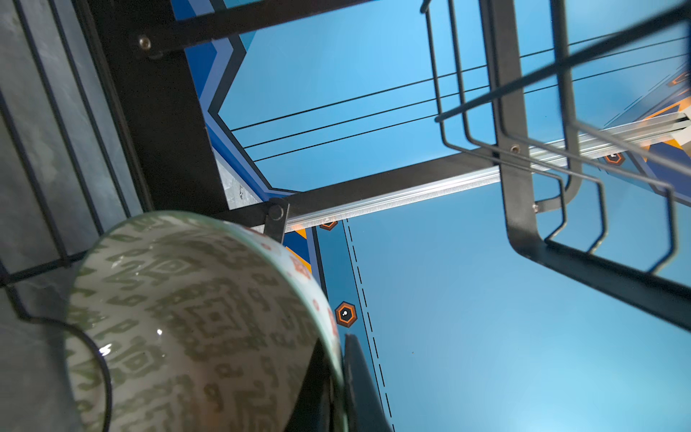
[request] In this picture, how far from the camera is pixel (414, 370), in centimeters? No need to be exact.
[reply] 46 centimeters.
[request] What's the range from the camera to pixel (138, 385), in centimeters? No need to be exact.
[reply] 11 centimeters.
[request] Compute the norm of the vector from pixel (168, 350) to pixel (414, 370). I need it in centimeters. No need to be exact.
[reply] 46 centimeters.
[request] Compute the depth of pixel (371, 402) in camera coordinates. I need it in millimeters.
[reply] 63 millimeters.
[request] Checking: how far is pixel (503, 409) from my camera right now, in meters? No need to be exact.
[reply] 0.43 meters.
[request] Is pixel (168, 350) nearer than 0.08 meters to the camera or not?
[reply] Nope.
